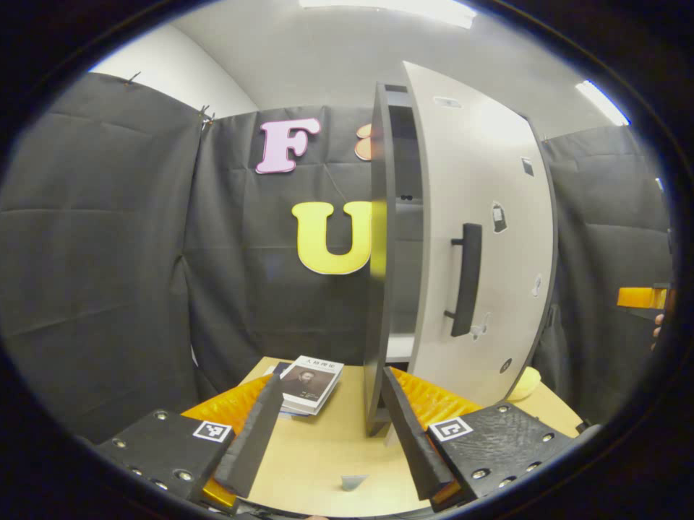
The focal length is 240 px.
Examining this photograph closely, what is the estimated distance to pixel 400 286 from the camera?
0.714 m

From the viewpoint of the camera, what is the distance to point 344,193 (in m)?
0.955

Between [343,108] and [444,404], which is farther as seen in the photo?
[343,108]

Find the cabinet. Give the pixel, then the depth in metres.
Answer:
[383,253], 0.436 metres

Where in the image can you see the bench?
(316, 455)

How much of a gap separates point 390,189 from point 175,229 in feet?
3.053

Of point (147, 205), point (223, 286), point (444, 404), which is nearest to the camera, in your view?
point (444, 404)

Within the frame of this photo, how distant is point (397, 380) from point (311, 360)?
0.730m

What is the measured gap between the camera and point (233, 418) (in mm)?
76

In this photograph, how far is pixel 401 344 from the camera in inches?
19.23

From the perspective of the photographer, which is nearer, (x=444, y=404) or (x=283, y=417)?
(x=444, y=404)

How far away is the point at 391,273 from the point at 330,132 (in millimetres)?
965

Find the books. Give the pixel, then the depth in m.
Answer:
(309,383), 0.612 m

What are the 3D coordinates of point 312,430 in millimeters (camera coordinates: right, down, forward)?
(-89, 579, 501)

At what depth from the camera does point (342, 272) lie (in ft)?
2.998

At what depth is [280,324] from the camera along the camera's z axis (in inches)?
36.84

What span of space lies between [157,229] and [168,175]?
0.977 ft

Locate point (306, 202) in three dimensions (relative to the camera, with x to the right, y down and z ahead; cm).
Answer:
(-16.9, -28.0, 94.8)

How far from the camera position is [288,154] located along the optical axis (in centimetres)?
97.3

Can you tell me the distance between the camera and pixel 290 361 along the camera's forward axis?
3.092 feet
